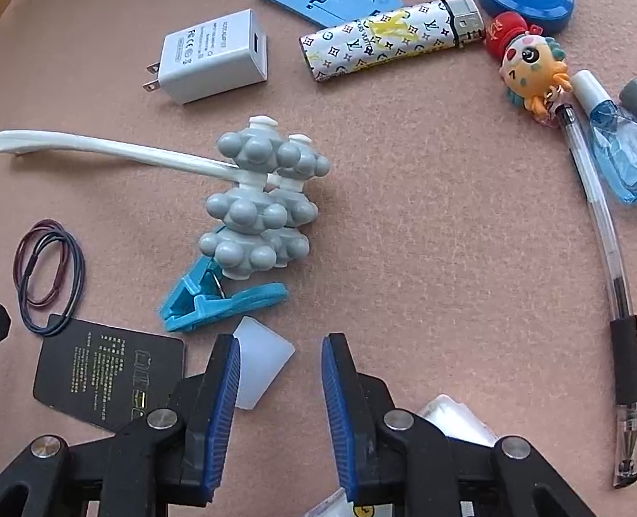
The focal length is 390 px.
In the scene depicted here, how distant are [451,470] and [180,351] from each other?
4.49 inches

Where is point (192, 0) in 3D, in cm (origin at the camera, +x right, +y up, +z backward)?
(-7.4, 16.0, -19.3)

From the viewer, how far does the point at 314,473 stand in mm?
126

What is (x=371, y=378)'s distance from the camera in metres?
0.099

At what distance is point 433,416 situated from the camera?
0.101m

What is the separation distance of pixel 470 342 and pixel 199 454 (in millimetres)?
93

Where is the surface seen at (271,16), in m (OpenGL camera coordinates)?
(-0.022, 0.125, -0.173)

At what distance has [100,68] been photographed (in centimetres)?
20.2

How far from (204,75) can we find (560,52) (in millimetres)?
148

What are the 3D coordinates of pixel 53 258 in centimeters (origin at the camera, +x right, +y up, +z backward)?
(-14.3, -0.1, -17.7)

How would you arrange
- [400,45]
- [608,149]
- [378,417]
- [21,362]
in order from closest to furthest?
[378,417] < [608,149] < [400,45] < [21,362]

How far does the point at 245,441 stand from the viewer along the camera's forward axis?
0.440 ft

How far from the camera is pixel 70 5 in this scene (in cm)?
24.4

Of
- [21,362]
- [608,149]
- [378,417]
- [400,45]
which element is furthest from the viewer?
[21,362]

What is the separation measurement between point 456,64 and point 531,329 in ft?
0.359

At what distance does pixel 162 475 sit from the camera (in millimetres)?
65

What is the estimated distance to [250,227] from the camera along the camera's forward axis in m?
0.106

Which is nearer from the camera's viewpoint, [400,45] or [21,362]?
[400,45]

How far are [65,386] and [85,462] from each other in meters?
0.124

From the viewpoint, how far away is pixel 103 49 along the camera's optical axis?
20.6cm

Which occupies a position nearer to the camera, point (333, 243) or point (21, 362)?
point (333, 243)

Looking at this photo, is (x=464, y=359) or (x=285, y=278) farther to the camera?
(x=285, y=278)

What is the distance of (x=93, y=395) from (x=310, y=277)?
4.62 inches
